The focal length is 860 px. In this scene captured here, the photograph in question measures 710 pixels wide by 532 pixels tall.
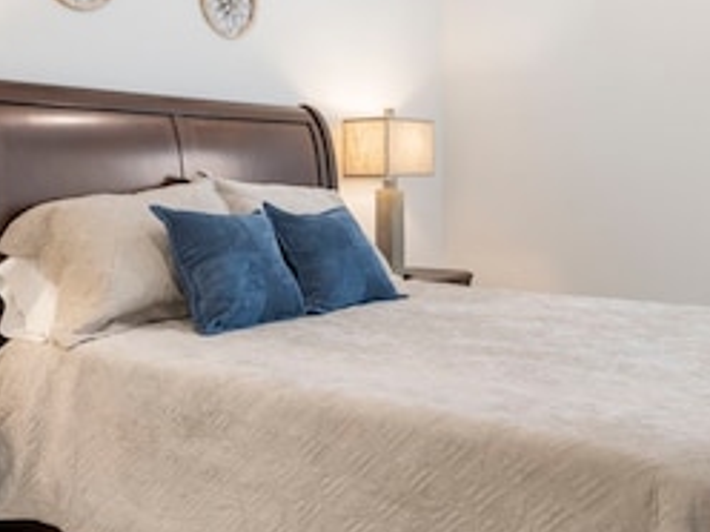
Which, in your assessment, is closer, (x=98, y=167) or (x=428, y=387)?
(x=428, y=387)

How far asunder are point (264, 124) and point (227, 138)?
9.8 inches

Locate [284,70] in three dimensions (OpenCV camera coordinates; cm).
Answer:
(-31, -91, 393)

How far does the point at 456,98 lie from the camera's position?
488 cm

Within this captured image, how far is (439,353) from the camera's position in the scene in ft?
7.27

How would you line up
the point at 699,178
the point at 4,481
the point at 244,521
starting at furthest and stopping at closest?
the point at 699,178 > the point at 4,481 > the point at 244,521

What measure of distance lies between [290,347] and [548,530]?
1.00m

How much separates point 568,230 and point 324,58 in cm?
156

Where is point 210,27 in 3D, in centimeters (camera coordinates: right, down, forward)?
(-59, -99, 355)

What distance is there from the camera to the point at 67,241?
102 inches

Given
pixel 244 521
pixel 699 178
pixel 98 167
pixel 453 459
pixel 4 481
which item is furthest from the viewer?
pixel 699 178

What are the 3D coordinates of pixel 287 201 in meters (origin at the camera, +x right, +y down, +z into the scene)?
(-0.24, -0.25, 3.21)

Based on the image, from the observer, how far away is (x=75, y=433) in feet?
7.50

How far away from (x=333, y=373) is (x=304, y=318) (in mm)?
745

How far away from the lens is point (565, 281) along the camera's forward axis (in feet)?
14.8

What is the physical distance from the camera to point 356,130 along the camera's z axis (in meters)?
4.12

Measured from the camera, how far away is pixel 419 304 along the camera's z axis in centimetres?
298

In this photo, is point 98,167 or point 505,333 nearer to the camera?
point 505,333

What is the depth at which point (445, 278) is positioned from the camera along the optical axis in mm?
4036

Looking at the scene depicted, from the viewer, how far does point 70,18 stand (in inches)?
121

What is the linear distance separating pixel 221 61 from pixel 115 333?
1.55 m

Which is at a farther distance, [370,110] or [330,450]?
[370,110]

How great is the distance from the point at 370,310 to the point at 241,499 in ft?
3.53
